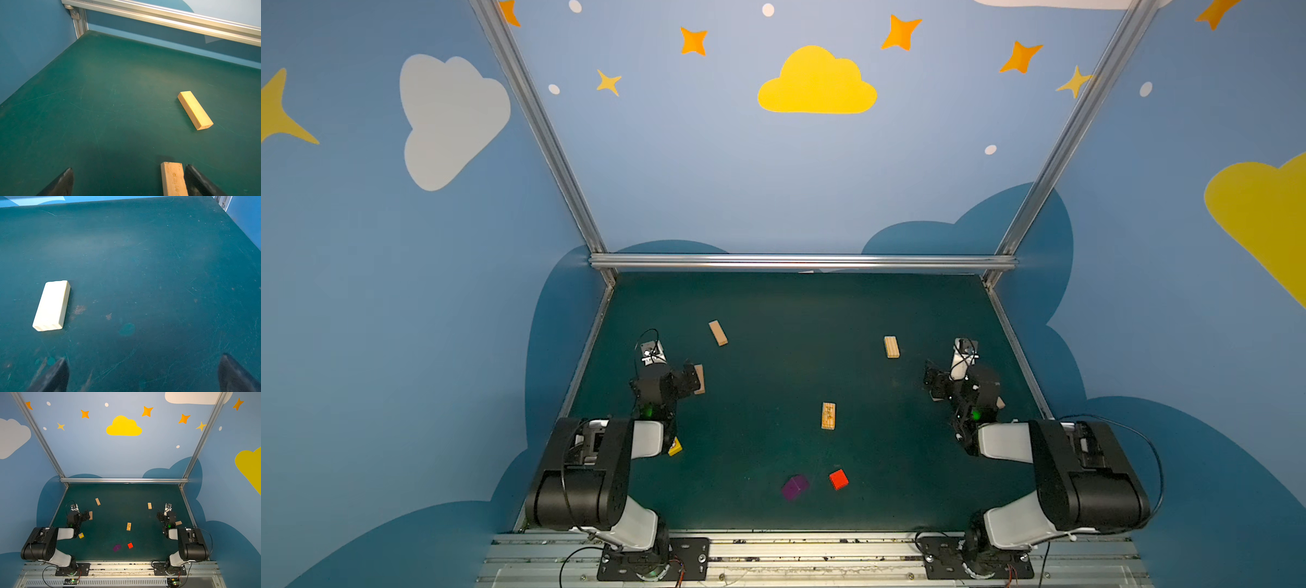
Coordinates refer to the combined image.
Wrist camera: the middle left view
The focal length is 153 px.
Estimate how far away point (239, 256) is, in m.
0.25
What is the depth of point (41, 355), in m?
0.17
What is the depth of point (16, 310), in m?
0.20
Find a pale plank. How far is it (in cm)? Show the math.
Pixel: (52, 306)
Opposite edges: (47, 330), (56, 281)
Size in the image = √((56 - 47)² + (330 - 281)²) = 50 px
Real size ≈ 6.0 cm
Depth = focal length · real size / size in the image = 153 · 6.0 / 50 = 18.4 cm
